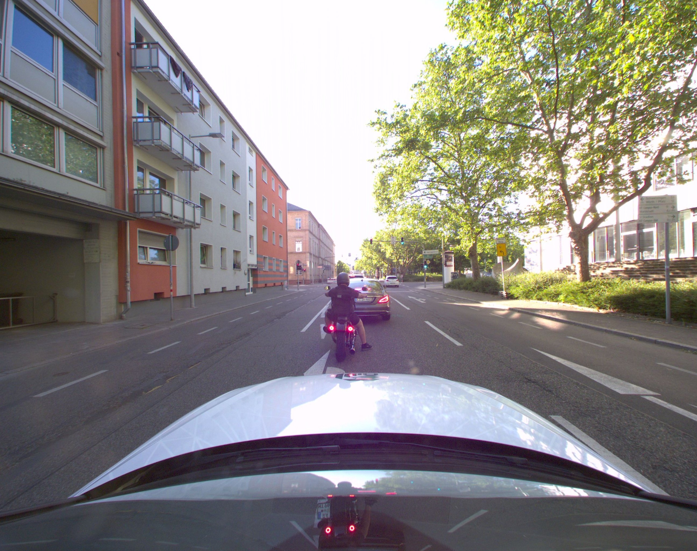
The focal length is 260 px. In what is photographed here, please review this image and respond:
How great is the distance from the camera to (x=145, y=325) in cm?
882

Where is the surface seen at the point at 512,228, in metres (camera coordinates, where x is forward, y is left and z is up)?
(22.92, -13.97, 3.96)

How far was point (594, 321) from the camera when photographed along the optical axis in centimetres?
797

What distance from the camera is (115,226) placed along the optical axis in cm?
942

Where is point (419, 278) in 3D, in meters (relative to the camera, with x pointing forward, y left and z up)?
(52.13, -13.28, -0.85)

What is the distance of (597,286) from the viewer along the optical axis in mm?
10199

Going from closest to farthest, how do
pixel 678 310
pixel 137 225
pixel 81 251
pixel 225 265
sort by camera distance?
pixel 678 310
pixel 81 251
pixel 137 225
pixel 225 265

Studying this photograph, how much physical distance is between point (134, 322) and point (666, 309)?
16.6 m

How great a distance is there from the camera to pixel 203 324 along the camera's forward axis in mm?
9129

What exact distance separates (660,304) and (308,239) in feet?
148

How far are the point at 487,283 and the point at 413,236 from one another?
32819 mm

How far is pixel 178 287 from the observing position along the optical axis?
1249 cm

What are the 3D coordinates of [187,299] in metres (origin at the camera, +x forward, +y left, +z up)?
(13.33, 8.49, -1.27)

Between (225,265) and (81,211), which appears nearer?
(81,211)

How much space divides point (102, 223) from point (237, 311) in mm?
5918

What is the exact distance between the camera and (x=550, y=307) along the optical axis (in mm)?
10619

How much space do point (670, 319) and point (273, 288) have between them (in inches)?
1022

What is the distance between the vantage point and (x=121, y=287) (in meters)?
9.51

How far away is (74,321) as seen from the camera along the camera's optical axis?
907cm

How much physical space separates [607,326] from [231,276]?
61.0ft

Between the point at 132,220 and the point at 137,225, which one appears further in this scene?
the point at 137,225

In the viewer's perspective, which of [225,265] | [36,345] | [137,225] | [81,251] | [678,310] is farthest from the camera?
[225,265]

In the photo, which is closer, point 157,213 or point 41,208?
point 41,208
